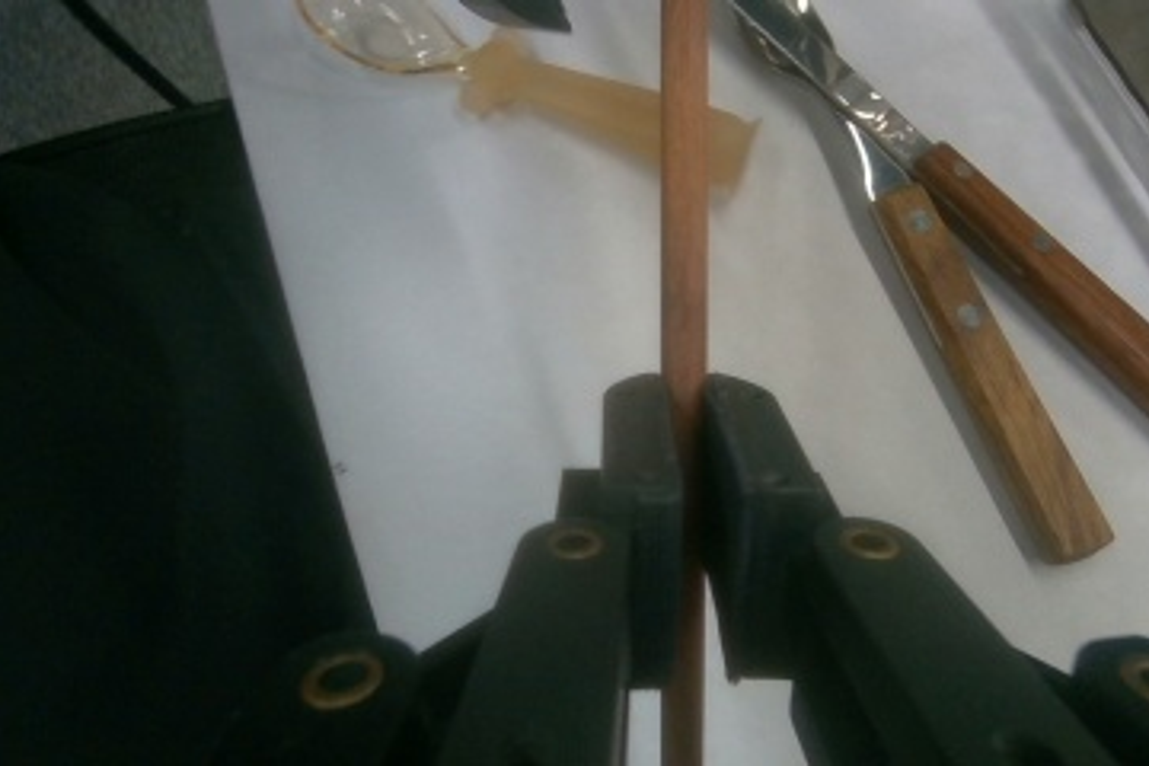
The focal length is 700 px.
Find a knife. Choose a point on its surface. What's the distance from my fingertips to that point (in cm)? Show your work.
Where the fingertips would meet: at (676, 423), depth ~ 11.2 cm
Knife: at (1137, 359), depth ~ 16.7 cm
Ahead = object depth - fingertip depth = 16.7 - 11.2 = 5.5 cm
Right of the fingertips ~ 11.6 cm
Down from the fingertips ~ -1.2 cm
Total distance = sqrt(ahead**2 + right**2 + down**2) = sqrt(5.5**2 + 11.6**2 + (-1.2)**2) = 12.9 cm
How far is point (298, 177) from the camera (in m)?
0.18
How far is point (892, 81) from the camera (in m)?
0.20
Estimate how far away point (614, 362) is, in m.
0.17
